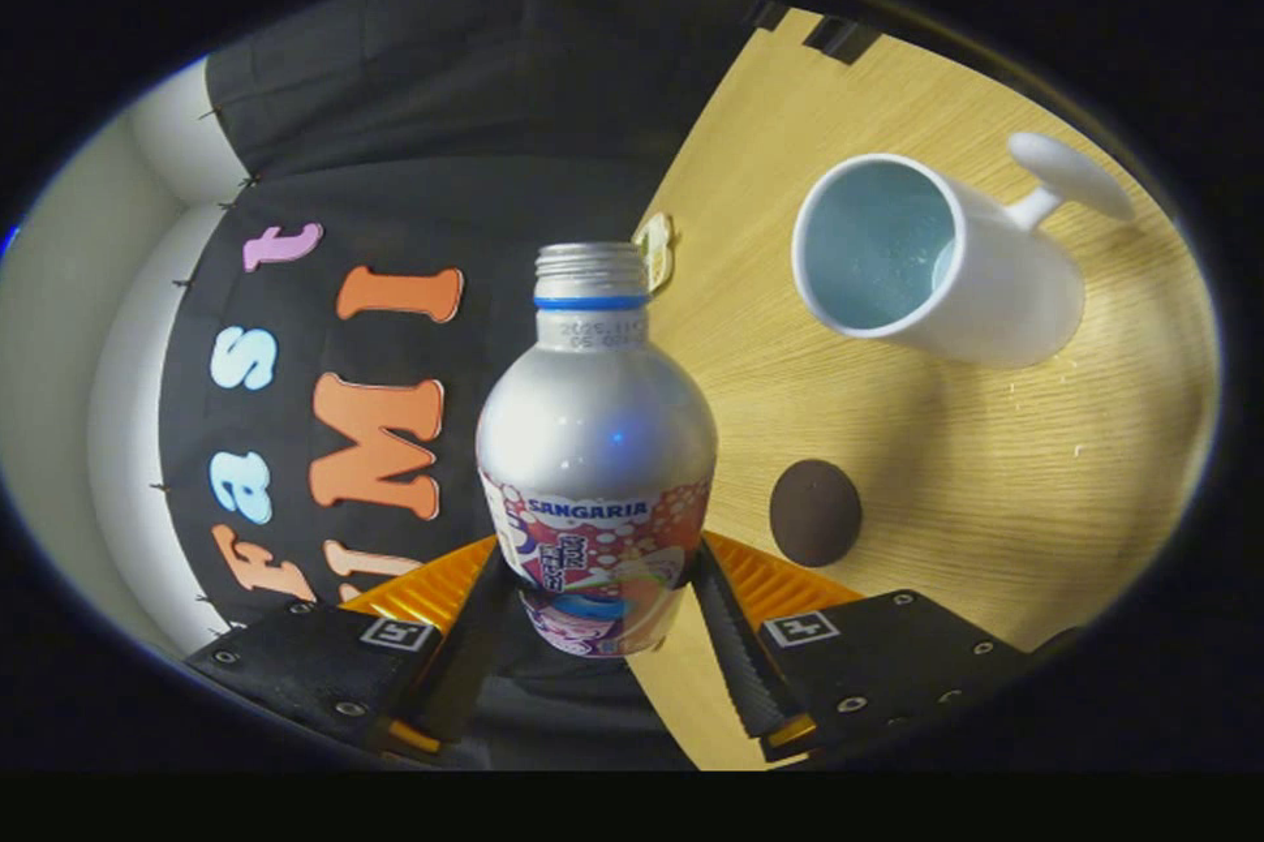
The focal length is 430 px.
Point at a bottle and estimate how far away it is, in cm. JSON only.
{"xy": [596, 422], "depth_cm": 9.1}
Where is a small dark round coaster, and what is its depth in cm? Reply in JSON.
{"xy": [816, 498], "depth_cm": 20.8}
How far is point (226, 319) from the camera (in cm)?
64.8
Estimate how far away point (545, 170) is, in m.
0.722
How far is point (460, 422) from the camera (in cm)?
70.3
